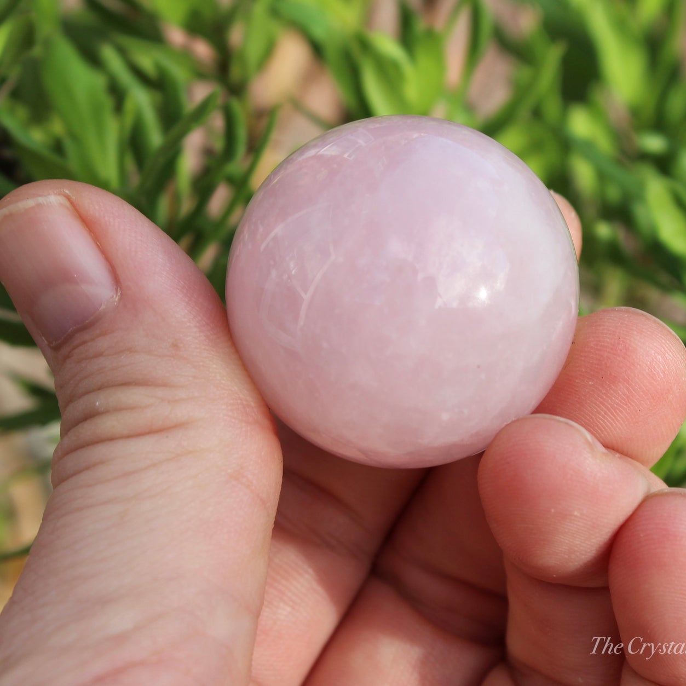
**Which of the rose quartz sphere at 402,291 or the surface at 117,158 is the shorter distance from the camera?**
The rose quartz sphere at 402,291 is closest.

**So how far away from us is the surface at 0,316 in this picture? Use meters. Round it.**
The depth is 0.18 m.

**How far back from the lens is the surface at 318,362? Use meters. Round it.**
I'd say 0.14 m.

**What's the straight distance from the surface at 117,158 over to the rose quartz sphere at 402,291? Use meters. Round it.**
Looks like 0.06 m.

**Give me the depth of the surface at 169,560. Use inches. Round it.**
It's 6 in away.

